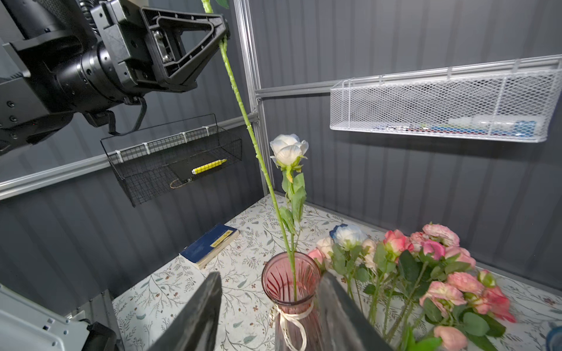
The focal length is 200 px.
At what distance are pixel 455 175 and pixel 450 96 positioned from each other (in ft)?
0.686

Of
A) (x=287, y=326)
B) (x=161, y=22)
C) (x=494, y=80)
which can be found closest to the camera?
(x=161, y=22)

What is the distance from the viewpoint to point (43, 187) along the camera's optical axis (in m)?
0.498

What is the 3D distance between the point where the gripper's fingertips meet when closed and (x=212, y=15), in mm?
229

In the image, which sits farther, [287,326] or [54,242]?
[54,242]

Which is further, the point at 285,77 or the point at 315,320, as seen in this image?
the point at 285,77

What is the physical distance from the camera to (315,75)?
68.9 centimetres

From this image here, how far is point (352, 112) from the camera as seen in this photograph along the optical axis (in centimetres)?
56.8

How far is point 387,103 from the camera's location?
519 mm

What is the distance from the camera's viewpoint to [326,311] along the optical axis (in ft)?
0.288

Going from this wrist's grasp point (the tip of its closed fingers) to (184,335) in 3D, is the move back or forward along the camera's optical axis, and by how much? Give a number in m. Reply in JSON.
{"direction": "back", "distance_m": 0.034}

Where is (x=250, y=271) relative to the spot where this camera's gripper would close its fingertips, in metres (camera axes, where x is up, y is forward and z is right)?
(-0.243, 0.518, -0.062)

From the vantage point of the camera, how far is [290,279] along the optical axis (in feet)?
1.201

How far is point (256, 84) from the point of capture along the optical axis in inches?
34.52

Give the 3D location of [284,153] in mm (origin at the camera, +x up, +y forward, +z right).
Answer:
(30, 365, 24)

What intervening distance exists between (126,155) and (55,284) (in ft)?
1.249

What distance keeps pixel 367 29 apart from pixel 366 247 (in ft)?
1.870

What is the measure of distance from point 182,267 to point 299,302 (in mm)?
523

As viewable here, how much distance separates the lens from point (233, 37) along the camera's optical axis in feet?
2.608

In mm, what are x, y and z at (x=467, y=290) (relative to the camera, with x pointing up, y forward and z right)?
(-228, 399, 400)

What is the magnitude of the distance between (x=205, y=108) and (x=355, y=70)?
53.4 cm

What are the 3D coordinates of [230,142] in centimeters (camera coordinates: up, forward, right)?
(11.7, 85.4, -17.5)

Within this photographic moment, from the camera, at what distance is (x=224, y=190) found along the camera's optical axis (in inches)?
35.13

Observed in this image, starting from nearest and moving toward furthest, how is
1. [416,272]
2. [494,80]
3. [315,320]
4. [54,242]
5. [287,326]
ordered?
[287,326], [315,320], [494,80], [416,272], [54,242]

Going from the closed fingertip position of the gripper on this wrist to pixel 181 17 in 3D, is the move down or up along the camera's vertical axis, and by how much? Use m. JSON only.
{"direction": "up", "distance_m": 0.195}

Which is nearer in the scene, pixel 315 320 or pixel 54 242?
pixel 315 320

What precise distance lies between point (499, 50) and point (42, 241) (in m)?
1.140
